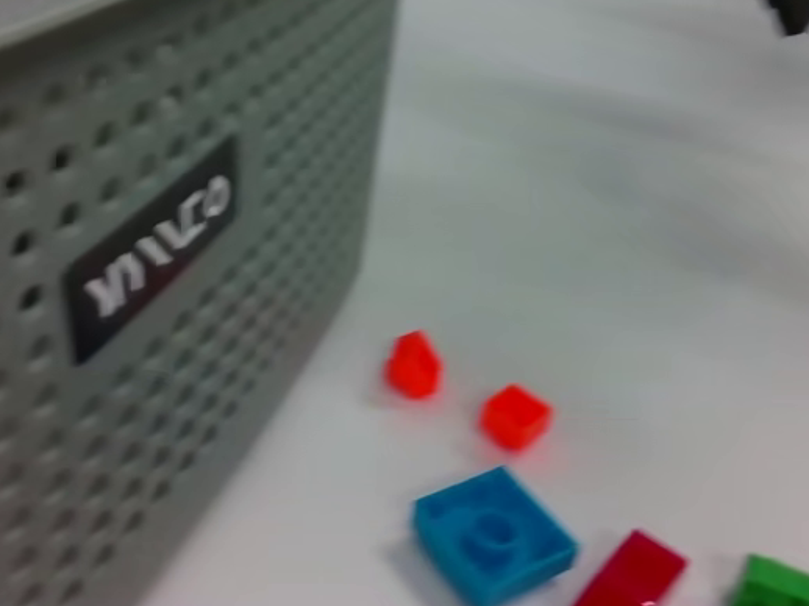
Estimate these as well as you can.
Query: Does the blue block at x=492, y=541 sit sideways between the green block at x=773, y=592 and the image's left edge?
Result: Yes.
Query: Would pushing the blue block at x=492, y=541 toward the green block at x=773, y=592 send it rightward in this image?
Result: Yes.
